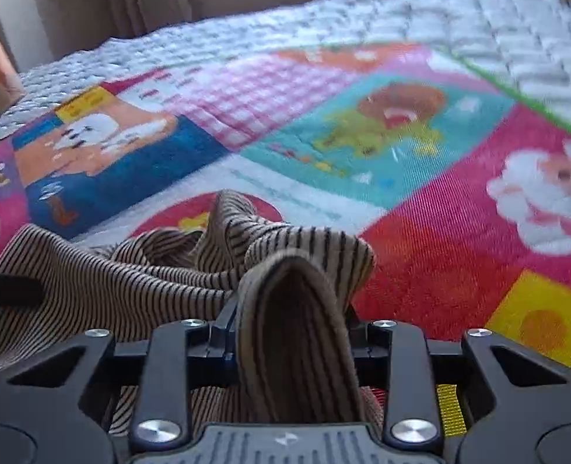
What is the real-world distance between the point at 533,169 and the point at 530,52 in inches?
12.72

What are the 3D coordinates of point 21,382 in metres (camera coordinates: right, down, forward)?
(-0.049, 0.029, 0.067)

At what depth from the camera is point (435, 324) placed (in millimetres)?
199

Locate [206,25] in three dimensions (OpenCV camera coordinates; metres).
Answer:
(-0.206, -0.528, 1.023)

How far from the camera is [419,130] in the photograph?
35.7 centimetres

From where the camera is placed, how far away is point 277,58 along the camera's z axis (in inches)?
23.66

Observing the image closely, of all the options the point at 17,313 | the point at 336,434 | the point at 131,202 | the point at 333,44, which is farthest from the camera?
the point at 333,44

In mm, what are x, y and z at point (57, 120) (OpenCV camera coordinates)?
(-393, -186, 659)

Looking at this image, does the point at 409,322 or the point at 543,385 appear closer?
the point at 543,385

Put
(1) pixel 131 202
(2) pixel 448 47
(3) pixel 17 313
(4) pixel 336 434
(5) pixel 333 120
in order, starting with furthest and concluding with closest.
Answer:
(2) pixel 448 47 → (5) pixel 333 120 → (1) pixel 131 202 → (3) pixel 17 313 → (4) pixel 336 434

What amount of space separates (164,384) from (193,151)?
14.50 inches

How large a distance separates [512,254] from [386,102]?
242 mm

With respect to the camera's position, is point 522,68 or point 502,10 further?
point 502,10

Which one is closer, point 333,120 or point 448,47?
point 333,120

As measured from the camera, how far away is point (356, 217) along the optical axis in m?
0.28

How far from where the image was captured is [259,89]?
509 millimetres

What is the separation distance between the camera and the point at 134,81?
0.71 m

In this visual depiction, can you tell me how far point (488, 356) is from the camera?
0.253ft

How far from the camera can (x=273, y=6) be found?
1.84 m

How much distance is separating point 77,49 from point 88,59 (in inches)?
41.77

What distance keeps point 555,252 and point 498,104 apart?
0.670 feet

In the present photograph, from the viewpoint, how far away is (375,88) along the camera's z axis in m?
0.44

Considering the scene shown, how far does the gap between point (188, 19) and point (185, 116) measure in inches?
68.68
